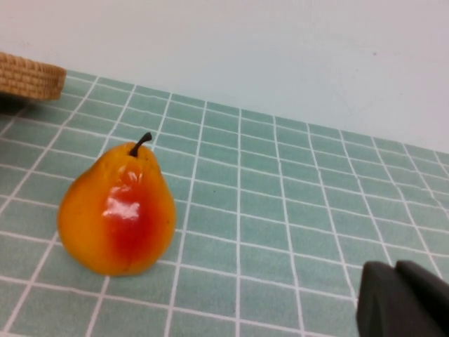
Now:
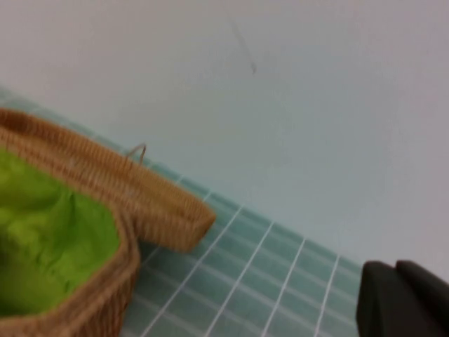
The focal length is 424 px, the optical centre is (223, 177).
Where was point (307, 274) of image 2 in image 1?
[160, 118]
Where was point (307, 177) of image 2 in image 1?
[134, 25]
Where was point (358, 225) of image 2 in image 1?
[196, 65]
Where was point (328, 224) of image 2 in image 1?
[169, 72]
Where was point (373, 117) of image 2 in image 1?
out of view
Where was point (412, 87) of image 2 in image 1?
out of view
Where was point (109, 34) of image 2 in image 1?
out of view
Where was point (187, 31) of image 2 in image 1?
out of view
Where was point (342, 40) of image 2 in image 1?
out of view
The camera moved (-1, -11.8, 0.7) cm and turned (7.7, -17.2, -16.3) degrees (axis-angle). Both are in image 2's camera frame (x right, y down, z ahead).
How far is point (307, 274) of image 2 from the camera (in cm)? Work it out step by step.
In image 1: (160, 118)
Lens distortion: small
Without the rotation = (160, 118) rotated by (-7.7, 17.2, 16.3) degrees = (298, 178)
Shift in y = 178 - 274 = -96 px
Pixels from centre = 178 - 177 = 1 px
Depth = (focal length · move down - pixels from centre · move ahead) / shift = (424 · (-11.8) - 1 · 0.7) / (-96) = (-5003.2 - 0.7) / (-96) = -5003.9 / (-96) = 52.1 cm
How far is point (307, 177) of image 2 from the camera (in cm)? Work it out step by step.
In image 1: (134, 25)
Lens distortion: small
Without the rotation = (134, 25) rotated by (-7.7, 17.2, 16.3) degrees = (298, 87)
Shift in y = 87 - 177 = -90 px
Pixels from centre = 87 - 177 = -90 px
Depth = (focal length · move down - pixels from centre · move ahead) / shift = (424 · (-11.8) - (-90) · 0.7) / (-90) = (-5003.2 - (-63)) / (-90) = -4940.2 / (-90) = 54.9 cm
